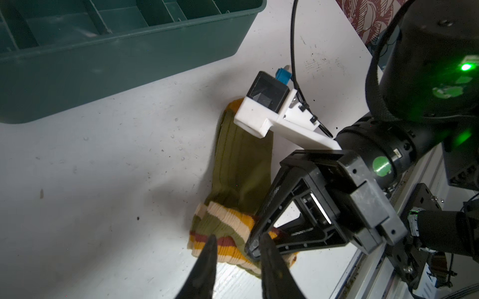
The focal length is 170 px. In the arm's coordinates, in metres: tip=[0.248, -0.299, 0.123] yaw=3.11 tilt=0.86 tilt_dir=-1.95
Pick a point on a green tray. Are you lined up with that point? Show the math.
Green tray: pixel (124, 59)
Going straight down, the gripper lands at: (215, 232)
Gap right in the image ≈ -0.089 m
Gap up in the image ≈ 0.139 m
Image right, in the arm's axes = (cos(yaw), sin(yaw)) = (cos(3.11), sin(3.11)) = (-1.000, 0.032)
Image up, in the arm's axes = (-sin(yaw), cos(yaw)) = (-0.032, -1.000)
Move = gap right · image right + gap up · image up = -0.089 · (-1.000, 0.032) + 0.139 · (-0.032, -1.000) = (0.085, -0.142) m
New position = tip + move = (0.248, -0.299) + (0.085, -0.142) = (0.333, -0.441) m
Length of the move = √(0.085² + (-0.142)²) = 0.165 m
Lined up (within 0.02 m)? 0.165 ≥ 0.02, so no
